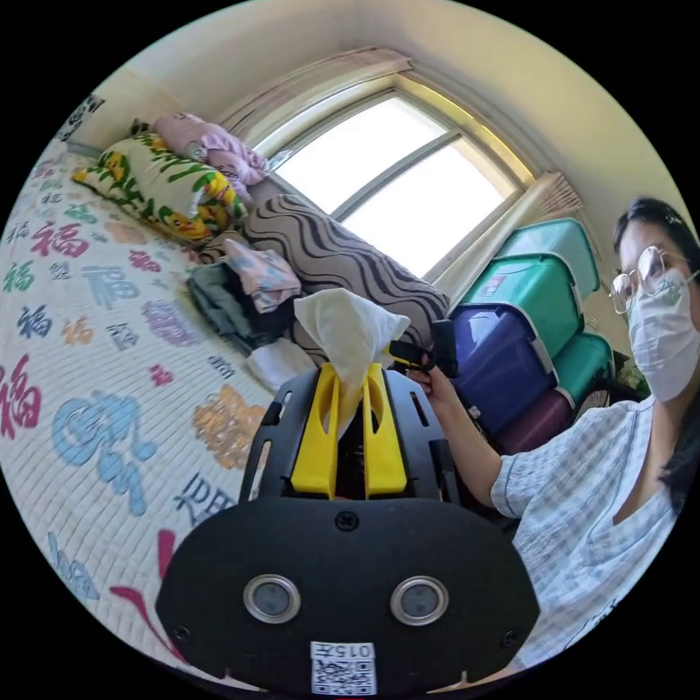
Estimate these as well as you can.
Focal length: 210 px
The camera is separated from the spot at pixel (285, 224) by 101.5cm.
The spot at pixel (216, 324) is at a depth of 63.0cm.
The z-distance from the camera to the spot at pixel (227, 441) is 37.7cm.
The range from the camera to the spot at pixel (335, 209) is 153.6cm.
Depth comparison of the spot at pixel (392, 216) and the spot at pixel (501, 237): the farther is the spot at pixel (392, 216).
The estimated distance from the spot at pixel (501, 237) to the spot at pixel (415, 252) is 66.8cm.
